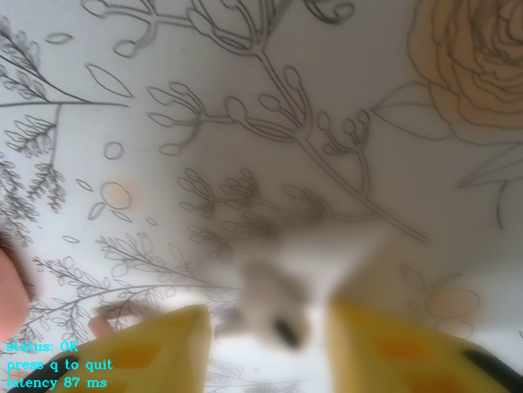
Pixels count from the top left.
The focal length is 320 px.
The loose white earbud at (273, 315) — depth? 3.3 inches
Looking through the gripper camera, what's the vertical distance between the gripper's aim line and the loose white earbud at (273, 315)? 0.3 inches up
